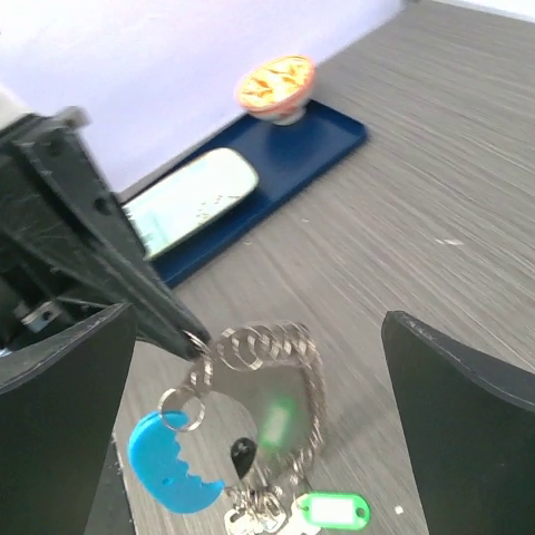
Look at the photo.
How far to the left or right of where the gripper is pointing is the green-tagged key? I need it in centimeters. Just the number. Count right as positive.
4.6
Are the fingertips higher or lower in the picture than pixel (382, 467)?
Higher
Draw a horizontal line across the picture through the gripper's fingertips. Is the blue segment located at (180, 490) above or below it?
Below
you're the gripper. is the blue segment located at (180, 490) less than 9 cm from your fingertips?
Nope
